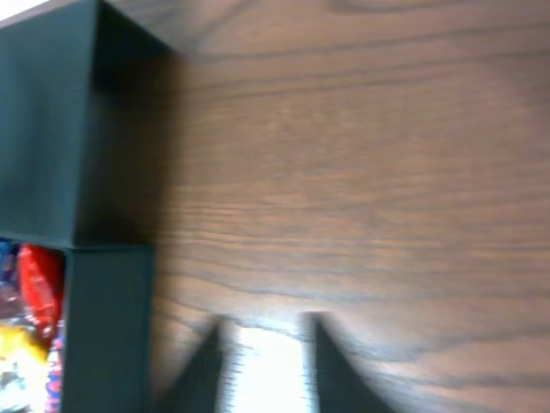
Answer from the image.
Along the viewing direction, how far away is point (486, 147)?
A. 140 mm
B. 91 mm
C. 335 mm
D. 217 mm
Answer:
D
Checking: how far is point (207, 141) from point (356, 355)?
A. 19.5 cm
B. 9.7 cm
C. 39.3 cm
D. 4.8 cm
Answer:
A
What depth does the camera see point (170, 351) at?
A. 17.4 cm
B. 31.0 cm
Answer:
B
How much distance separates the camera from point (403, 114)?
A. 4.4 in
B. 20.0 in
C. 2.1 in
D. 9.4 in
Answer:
D
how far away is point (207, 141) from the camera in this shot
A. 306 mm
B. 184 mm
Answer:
A
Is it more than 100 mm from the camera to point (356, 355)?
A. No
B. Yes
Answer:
B
